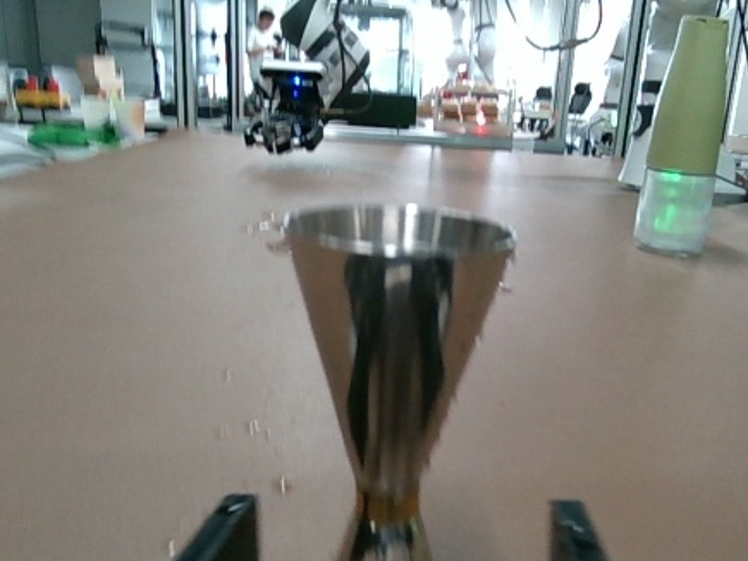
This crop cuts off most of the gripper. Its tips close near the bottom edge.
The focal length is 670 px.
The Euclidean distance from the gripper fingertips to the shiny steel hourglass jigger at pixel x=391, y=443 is 0.046m.
